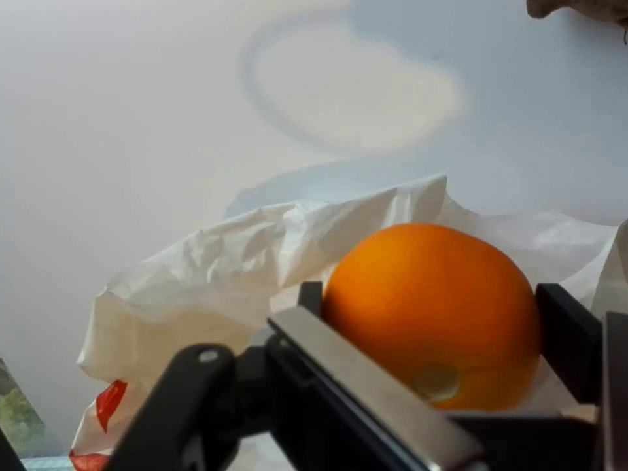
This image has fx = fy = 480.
depth at the point at column 577, row 133 (centimetres): 25.7
pixel of the orange: column 424, row 282
lens-to-white table at pixel column 85, row 118 distance (centimetres): 38.6
